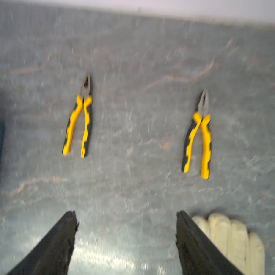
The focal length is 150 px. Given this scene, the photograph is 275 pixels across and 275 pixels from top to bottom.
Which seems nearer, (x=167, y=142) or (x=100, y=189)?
(x=100, y=189)

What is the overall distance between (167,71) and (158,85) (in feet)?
0.133

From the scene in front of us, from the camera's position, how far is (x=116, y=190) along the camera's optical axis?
0.320 meters

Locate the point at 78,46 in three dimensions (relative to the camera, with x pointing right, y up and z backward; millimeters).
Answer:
(-150, 214, -369)

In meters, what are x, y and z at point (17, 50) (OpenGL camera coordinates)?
(-0.305, 0.207, -0.359)

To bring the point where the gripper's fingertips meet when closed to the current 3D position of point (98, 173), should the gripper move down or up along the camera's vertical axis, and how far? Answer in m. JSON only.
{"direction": "down", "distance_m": 0.024}

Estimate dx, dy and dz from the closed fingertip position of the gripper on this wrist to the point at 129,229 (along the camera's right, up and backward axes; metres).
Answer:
(-0.008, -0.122, -0.214)

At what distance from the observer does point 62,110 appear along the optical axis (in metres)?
0.341

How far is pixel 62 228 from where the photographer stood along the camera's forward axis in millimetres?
75

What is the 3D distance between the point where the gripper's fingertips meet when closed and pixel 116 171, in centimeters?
23.4

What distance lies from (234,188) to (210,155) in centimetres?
8.1

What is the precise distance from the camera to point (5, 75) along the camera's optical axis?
1.140 feet

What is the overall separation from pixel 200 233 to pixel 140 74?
0.340 m

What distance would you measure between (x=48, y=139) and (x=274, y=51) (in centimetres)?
56.1

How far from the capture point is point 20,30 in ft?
1.210

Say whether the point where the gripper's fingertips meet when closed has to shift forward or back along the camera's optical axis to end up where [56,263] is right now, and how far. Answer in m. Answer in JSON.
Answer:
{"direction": "back", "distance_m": 0.025}

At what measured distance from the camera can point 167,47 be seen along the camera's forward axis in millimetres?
380

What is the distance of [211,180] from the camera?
1.098 feet

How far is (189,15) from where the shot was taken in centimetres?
38.2

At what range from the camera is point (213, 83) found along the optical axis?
14.57 inches

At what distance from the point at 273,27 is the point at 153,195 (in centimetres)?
47.1

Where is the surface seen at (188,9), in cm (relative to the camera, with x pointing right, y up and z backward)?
(12.0, 28.2, -37.0)

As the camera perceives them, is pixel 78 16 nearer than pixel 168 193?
No

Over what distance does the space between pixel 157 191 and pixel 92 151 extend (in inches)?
6.23

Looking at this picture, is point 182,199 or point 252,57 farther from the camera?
point 252,57
